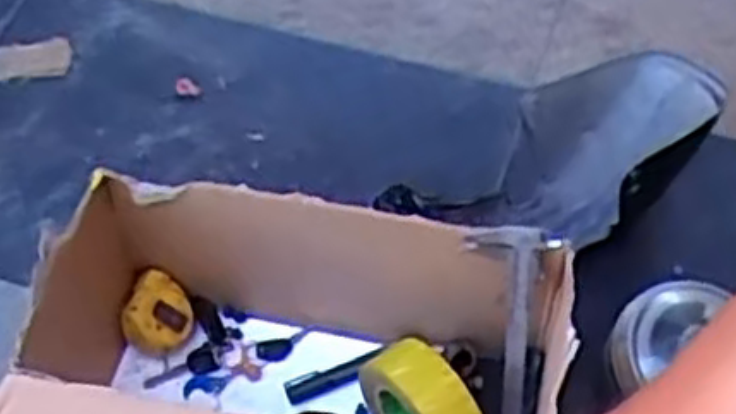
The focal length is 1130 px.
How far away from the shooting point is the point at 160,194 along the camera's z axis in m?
0.93

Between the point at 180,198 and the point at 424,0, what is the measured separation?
0.54m

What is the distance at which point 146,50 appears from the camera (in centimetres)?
128.3

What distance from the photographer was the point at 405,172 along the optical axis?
3.959 feet

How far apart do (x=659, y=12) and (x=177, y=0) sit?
57.6 centimetres

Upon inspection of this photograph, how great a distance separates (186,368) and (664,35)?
689 millimetres

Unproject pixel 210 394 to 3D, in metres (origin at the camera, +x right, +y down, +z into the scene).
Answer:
(-0.141, 0.168, 1.011)

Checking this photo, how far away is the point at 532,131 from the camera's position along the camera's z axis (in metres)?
1.15

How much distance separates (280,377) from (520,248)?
26.8 cm

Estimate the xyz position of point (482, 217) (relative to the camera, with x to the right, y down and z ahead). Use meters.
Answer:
(0.116, 0.011, 1.131)

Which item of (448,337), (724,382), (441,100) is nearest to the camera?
(724,382)

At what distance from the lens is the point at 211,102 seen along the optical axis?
124.7 cm

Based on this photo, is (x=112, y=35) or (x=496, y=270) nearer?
(x=496, y=270)

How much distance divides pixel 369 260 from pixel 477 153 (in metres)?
0.30

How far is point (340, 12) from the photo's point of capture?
1.35 meters

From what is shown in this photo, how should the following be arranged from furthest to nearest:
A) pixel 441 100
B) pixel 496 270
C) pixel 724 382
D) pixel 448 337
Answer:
pixel 441 100, pixel 448 337, pixel 496 270, pixel 724 382

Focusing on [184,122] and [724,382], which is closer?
[724,382]

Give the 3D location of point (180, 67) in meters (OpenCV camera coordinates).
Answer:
(-0.207, -0.154, 1.271)

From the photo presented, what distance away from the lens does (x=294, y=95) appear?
4.100 feet

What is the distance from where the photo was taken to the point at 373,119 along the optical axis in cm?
123.1

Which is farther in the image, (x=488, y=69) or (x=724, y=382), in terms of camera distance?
(x=488, y=69)

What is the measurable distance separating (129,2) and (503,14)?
440 mm

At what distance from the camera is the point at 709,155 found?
115.0 cm
